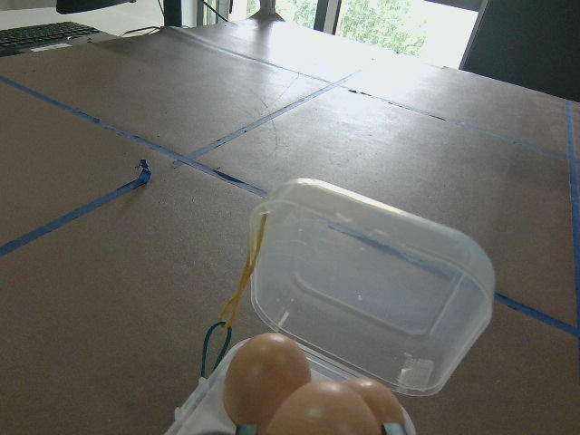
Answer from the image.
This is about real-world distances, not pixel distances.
The Euclidean distance from the point at [132, 107] to the point at [511, 216] measures 48.2 centimeters.
Depth comparison of the point at [386, 91] and the point at [517, 224]: the farther is the point at [386, 91].
Comparing how far the point at [253, 201] and the point at [132, 107] are from the camera, the nearer is the point at [253, 201].
The point at [202, 401] lies at roughly 19.8 centimeters from the camera.
The camera is separated from the point at [511, 216] by 46.3 centimeters.
